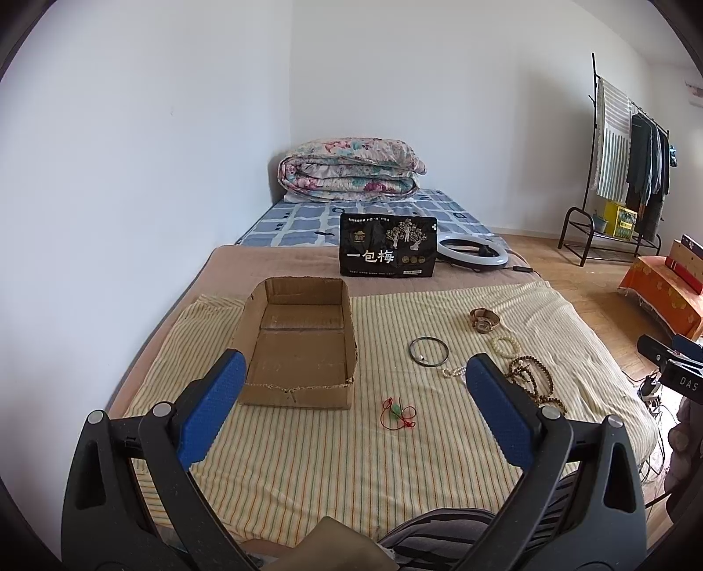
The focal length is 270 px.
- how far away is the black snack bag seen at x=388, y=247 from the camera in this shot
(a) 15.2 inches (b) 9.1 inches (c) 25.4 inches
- (c)
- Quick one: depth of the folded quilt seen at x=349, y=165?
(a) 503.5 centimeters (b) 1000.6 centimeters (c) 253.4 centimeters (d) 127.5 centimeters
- (d)
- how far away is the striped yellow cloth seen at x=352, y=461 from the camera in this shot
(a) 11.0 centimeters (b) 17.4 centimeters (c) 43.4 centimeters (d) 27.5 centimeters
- (d)
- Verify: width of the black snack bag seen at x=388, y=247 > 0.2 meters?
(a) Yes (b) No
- (b)
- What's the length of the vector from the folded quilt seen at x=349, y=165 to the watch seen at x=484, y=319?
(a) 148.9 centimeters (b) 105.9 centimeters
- (b)
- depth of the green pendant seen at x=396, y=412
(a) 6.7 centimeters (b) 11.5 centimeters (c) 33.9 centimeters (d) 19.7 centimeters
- (c)
